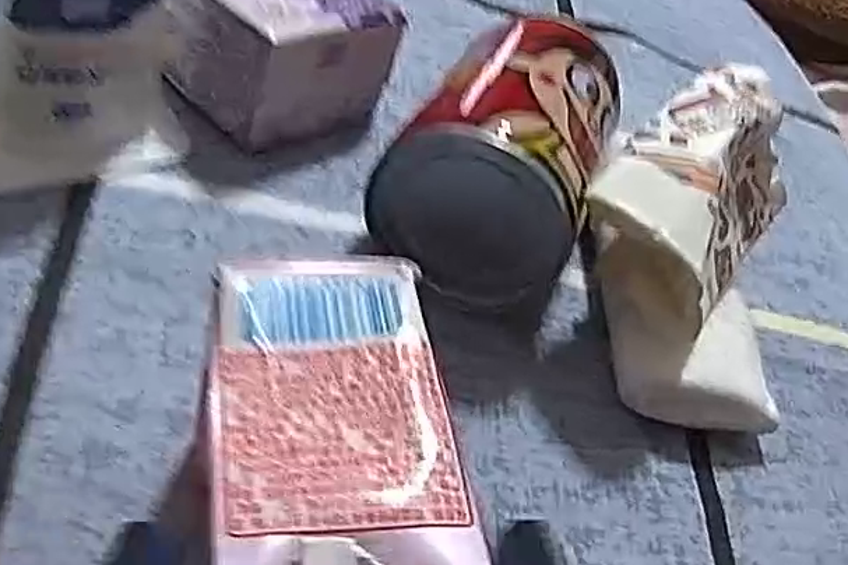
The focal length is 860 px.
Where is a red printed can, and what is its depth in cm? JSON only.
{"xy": [510, 165], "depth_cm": 18.2}
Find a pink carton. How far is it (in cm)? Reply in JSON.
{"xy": [335, 529], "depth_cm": 10.7}
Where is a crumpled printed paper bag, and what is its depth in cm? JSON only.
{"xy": [699, 235], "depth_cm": 18.2}
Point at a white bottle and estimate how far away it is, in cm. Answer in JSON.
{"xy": [70, 39], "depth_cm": 18.3}
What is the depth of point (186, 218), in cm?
20.8
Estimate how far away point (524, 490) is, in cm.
18.2
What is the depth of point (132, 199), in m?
0.21
